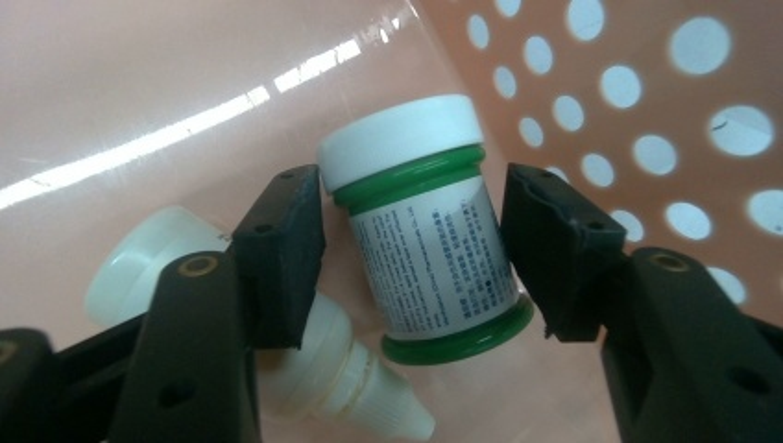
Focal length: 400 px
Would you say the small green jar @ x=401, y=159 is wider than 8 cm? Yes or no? no
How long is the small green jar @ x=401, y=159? 5.6 cm
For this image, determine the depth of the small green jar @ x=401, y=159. 8.9 cm
